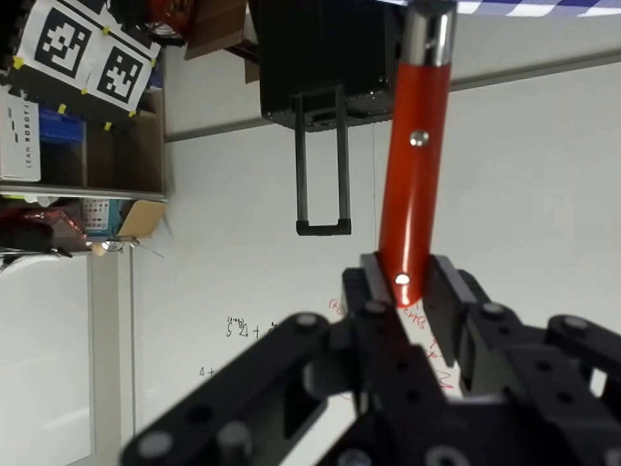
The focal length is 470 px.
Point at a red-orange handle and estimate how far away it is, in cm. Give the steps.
Pixel: (423, 81)
Endpoints: (386, 181), (436, 186)
Size in the image = √((436 - 386)² + (186 - 181)²) = 50 px
Physical size ≈ 1.6 cm
Depth = focal length × physical size / size in the image = 470 × 1.6 / 50 = 15.0 cm
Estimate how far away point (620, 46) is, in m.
1.107
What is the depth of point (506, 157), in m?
1.256
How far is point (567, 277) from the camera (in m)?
1.187
